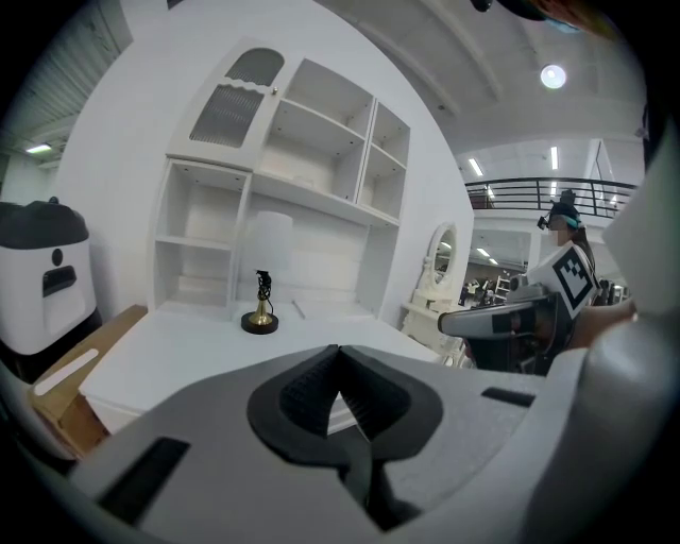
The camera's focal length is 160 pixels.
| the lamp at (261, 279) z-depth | 0.495 m. |
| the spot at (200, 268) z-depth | 0.595 m. |
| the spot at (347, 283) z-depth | 1.002 m. |
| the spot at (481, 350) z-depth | 0.145 m. |
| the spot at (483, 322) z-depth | 0.132 m. |
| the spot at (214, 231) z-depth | 0.595 m. |
